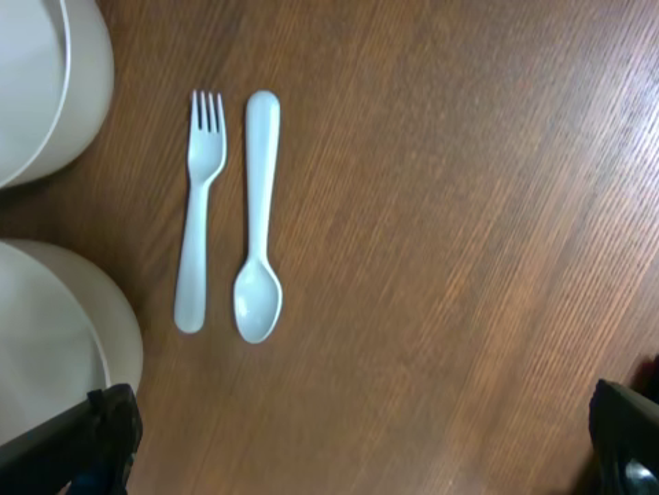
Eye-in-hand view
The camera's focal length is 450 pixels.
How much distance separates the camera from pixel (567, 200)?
Roughly 26.2 cm.
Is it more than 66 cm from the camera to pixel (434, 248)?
No.
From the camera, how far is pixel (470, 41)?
Roughly 25.8 cm.
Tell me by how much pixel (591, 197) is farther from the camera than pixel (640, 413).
Roughly 18.4 cm.
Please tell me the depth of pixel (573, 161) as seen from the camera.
Roughly 25.8 cm.
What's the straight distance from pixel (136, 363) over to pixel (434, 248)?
Roughly 20.9 cm.
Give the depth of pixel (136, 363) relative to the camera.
Roughly 29.9 cm.
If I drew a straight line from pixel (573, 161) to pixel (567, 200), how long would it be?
Roughly 2.3 cm.
